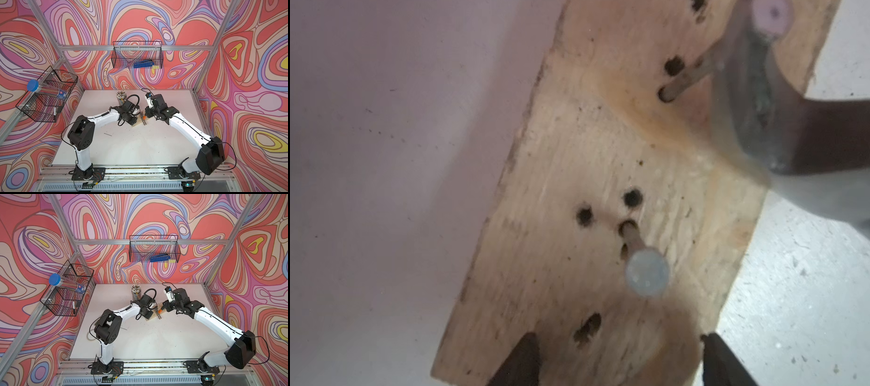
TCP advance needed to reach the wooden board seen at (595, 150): 0.027m
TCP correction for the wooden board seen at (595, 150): left 0.007m; up 0.050m
